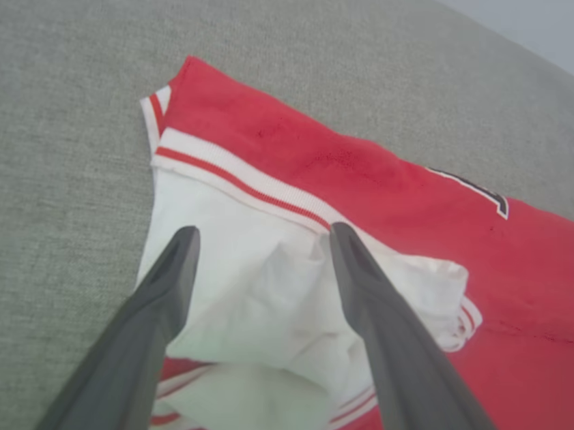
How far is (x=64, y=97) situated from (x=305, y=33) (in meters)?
0.156

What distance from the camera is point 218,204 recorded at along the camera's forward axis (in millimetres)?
146

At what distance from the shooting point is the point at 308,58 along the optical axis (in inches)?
8.47

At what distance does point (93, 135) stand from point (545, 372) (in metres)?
0.269

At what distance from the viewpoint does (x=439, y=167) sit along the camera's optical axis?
0.220 meters

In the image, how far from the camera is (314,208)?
162 mm

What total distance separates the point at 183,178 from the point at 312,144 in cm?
6.6

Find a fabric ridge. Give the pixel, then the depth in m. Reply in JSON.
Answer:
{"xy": [263, 231], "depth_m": 0.146}

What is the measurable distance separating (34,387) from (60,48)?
14.5 centimetres

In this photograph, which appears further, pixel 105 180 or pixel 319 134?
pixel 319 134

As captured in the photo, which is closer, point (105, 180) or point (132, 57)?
point (105, 180)

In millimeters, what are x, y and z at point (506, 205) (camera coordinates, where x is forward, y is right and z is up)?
(221, 145, 7)

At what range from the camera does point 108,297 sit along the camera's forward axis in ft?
0.403

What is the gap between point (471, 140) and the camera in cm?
24.8

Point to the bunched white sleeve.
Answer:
(269, 295)

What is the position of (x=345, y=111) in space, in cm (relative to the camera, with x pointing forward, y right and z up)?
(20.7, 3.6, 6.5)

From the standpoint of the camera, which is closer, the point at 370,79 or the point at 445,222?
the point at 445,222

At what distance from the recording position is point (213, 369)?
115 mm

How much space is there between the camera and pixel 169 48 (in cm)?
17.6
